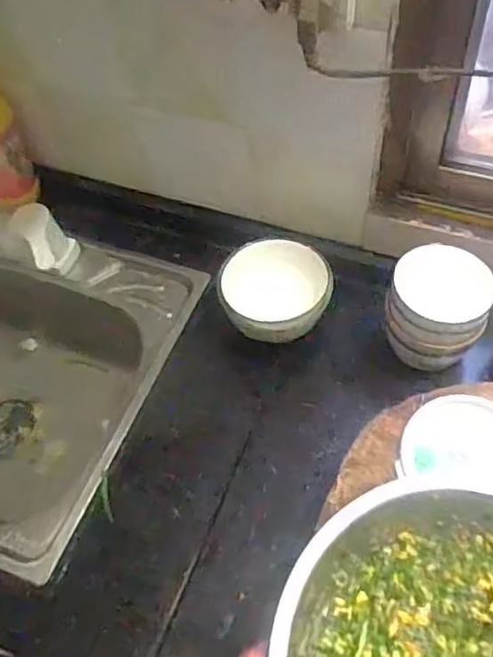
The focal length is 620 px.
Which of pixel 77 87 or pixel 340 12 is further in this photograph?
pixel 77 87

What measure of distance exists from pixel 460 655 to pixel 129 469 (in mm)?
369

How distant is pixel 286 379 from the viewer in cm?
71.4

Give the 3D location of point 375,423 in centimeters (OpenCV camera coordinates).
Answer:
(13.0, 9.5, 62.0)

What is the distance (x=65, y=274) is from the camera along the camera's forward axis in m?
0.854

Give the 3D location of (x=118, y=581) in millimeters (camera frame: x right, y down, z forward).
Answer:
(-125, 248, 632)

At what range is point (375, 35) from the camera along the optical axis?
0.554 m

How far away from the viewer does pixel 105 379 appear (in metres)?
1.077

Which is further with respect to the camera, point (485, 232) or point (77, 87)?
point (77, 87)

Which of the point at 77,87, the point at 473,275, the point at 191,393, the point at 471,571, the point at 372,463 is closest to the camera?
the point at 471,571

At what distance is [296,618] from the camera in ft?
1.547

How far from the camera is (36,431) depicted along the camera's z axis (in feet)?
3.077

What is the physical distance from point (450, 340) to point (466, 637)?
0.993ft

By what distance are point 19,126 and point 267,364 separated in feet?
1.571

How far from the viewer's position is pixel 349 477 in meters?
0.589

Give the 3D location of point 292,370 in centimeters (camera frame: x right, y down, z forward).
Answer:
(5.4, 4.7, 71.8)

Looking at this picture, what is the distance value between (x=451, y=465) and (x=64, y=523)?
1.304 ft

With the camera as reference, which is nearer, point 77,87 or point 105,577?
point 105,577

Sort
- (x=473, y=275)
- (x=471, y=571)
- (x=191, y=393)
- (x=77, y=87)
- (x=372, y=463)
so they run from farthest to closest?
(x=77, y=87), (x=191, y=393), (x=473, y=275), (x=372, y=463), (x=471, y=571)

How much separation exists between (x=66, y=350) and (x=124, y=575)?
0.518 m

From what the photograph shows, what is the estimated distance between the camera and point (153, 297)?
2.688 ft

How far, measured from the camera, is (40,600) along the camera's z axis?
629mm

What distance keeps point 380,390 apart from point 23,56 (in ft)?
2.056
